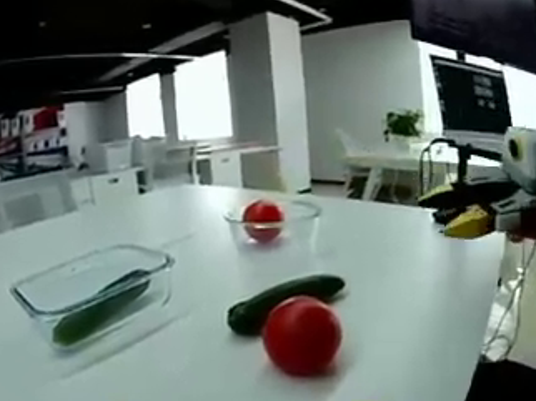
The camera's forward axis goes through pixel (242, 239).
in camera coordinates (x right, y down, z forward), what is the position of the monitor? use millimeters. (663, -406, 813)
